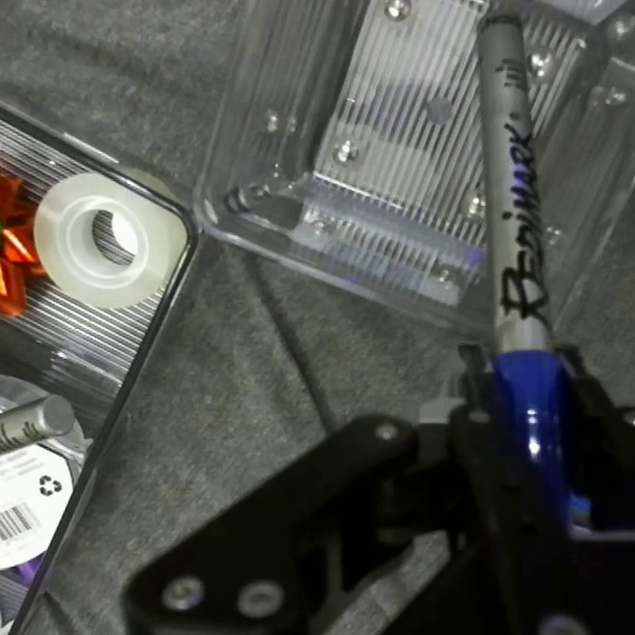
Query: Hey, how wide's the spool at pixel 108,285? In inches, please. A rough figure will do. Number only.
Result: 2
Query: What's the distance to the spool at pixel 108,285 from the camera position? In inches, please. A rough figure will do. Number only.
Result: 10
